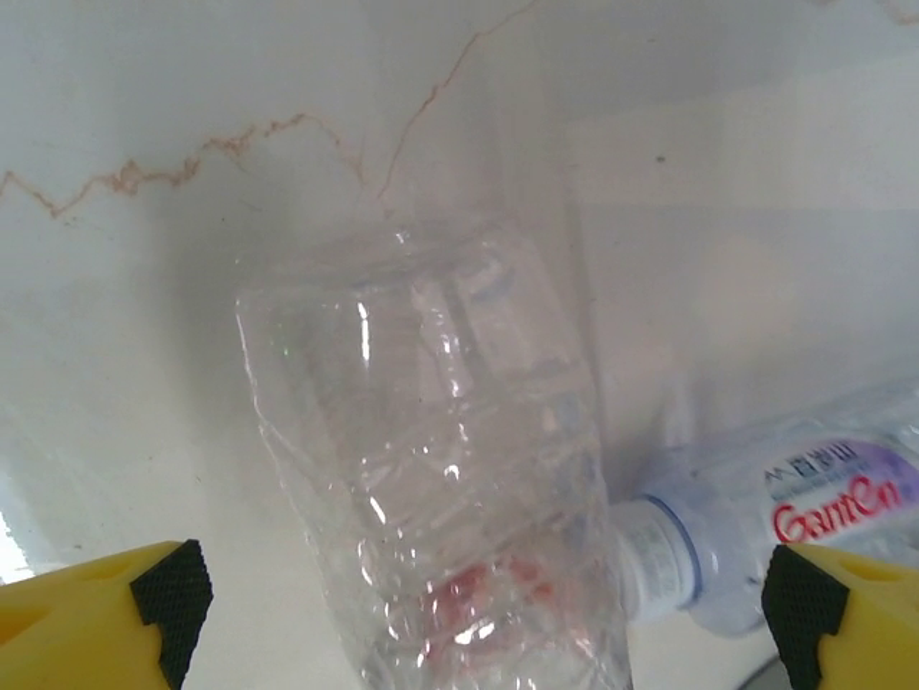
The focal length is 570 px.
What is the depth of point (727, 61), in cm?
16.8
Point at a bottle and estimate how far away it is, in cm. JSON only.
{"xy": [420, 377], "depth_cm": 15.4}
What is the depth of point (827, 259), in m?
0.206
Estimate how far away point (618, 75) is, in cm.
15.5
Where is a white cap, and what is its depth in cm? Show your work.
Pixel: (655, 557)
Edges: (619, 564), (693, 552)
Size in the image = √((693 - 619)² + (564 - 552)²) = 75 px
Physical size ≈ 2.1 cm
Distance = focal length × physical size / size in the image = 570 × 2.1 / 75 = 16.0 cm
